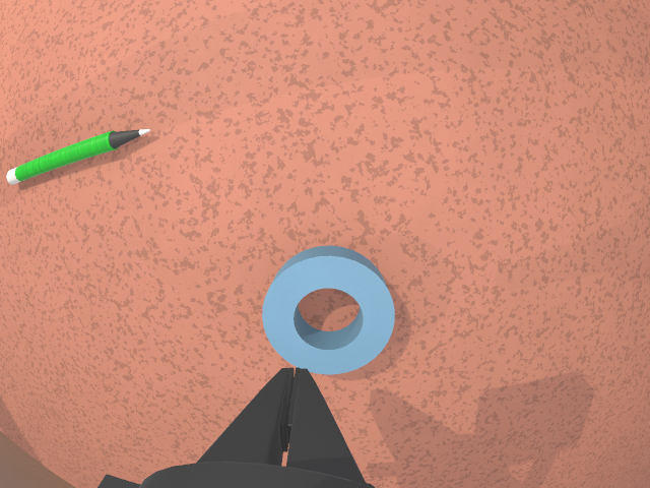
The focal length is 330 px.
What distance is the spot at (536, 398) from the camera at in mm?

180

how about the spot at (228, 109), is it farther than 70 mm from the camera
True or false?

true

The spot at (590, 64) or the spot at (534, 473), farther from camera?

spot at (534, 473)

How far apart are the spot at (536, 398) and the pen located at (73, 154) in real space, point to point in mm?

333

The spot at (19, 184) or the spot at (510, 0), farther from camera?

spot at (19, 184)

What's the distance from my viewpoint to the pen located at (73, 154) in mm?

141

